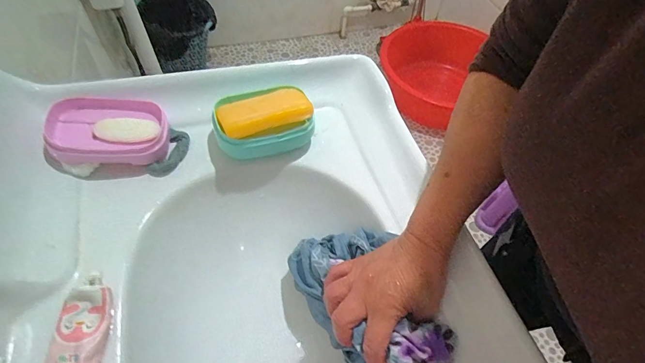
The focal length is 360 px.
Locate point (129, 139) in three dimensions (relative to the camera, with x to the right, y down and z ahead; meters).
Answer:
(-0.220, -0.048, 0.412)

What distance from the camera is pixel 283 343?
44.4 centimetres

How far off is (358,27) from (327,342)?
1615 mm

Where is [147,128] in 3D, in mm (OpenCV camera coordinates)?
(-205, -63, 423)

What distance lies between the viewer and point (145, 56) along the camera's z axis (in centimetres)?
126.0

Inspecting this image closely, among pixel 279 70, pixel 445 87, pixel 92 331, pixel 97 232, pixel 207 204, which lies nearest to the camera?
pixel 92 331

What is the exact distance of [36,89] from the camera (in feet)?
1.358

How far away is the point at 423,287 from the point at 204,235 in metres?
0.259

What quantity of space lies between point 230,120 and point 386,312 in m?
0.256

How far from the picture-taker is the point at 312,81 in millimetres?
506

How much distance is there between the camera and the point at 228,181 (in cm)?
44.5

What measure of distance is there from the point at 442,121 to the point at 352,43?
64.2 cm

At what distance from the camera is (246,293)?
1.477 feet

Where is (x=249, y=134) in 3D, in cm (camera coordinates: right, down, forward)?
(-8.3, -5.4, 40.9)

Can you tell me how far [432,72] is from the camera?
1.571m

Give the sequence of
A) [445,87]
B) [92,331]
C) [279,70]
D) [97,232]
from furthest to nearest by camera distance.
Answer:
1. [445,87]
2. [279,70]
3. [97,232]
4. [92,331]

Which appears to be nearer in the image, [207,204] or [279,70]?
[207,204]

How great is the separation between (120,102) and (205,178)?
13.3 cm

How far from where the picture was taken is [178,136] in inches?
17.54

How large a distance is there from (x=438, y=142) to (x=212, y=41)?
1061 mm

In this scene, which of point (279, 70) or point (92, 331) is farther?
point (279, 70)

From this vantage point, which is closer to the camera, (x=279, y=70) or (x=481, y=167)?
(x=481, y=167)

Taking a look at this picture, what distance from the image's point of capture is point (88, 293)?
31.7 centimetres
